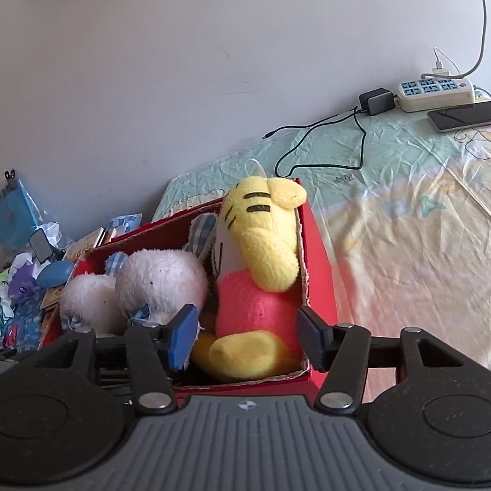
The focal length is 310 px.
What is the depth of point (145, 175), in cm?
77.4
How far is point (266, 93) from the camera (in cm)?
63.1
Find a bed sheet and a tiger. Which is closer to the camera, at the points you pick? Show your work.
Bed sheet: at (455, 257), depth: about 29.0 cm
Tiger: at (261, 265), depth: about 19.8 cm
Depths: 19.8 < 29.0
Answer: tiger
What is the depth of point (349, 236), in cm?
38.8
